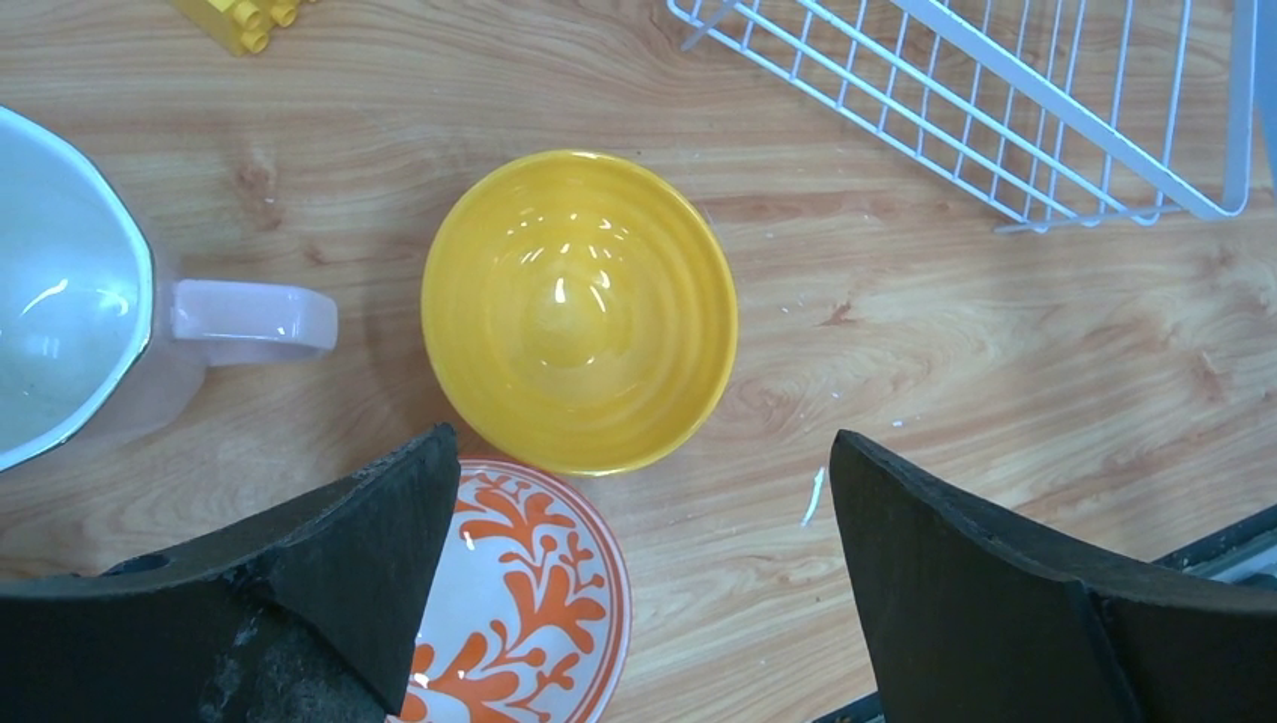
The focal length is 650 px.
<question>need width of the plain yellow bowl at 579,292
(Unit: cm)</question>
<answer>12.4 centimeters</answer>
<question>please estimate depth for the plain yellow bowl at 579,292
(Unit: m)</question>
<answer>0.280 meters</answer>
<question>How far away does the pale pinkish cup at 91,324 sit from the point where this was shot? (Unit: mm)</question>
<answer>220 millimeters</answer>
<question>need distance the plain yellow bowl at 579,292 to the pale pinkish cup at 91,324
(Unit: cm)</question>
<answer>17.3 centimeters</answer>
